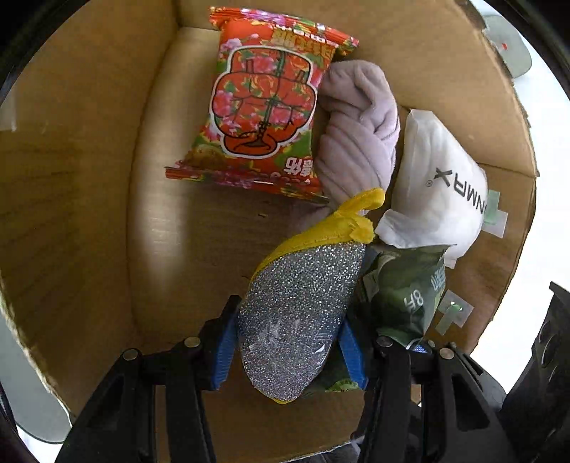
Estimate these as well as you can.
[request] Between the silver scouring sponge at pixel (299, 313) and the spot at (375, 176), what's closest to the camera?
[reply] The silver scouring sponge at pixel (299, 313).
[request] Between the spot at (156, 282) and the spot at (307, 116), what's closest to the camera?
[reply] The spot at (307, 116).
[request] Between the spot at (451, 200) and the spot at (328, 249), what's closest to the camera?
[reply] The spot at (328, 249).
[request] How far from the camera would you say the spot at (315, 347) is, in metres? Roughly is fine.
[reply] 0.10 m.
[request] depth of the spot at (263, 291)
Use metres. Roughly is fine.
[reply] 0.10 m.
